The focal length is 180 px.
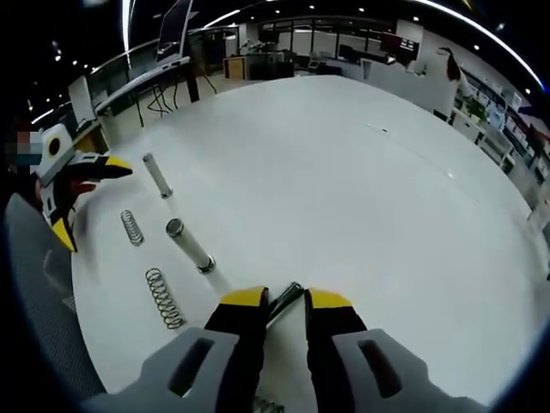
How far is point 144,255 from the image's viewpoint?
0.139m

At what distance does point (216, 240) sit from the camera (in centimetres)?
15.4

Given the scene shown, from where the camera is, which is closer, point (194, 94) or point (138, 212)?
point (138, 212)

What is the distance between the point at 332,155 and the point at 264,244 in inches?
6.31

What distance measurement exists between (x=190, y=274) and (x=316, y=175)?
170 mm

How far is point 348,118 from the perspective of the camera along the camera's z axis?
33.5 centimetres

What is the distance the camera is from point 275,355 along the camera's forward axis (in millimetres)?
96

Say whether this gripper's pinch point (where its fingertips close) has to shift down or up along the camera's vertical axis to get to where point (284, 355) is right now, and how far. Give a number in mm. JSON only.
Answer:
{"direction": "down", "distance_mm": 38}

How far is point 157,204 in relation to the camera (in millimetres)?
182

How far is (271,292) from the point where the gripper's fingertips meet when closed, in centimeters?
1.2

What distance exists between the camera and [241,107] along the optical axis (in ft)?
1.199

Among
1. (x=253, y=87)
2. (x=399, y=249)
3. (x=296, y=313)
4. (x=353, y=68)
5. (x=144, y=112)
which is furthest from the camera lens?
(x=353, y=68)

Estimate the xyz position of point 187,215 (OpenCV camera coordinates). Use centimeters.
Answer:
(-9.8, 0.5, 17.1)

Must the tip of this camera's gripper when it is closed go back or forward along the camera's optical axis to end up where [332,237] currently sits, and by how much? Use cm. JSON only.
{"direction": "forward", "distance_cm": 3.2}

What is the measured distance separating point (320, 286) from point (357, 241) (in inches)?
2.18

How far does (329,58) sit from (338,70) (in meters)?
0.457

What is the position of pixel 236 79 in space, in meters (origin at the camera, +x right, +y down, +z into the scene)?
(-1.185, -3.427, 3.776)

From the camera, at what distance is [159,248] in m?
0.146

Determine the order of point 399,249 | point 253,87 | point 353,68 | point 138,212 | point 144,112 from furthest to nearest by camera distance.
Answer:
point 353,68 → point 144,112 → point 253,87 → point 138,212 → point 399,249

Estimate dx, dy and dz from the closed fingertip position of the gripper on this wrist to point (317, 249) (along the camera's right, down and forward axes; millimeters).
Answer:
(26, -28, 24)

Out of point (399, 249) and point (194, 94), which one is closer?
point (399, 249)

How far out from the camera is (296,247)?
0.495ft

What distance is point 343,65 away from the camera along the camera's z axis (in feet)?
9.816

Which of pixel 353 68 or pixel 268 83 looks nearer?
pixel 268 83

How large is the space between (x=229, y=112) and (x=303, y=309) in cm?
39.3

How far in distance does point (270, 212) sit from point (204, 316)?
11.1cm

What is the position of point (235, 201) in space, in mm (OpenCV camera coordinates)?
(-48, -9, 183)
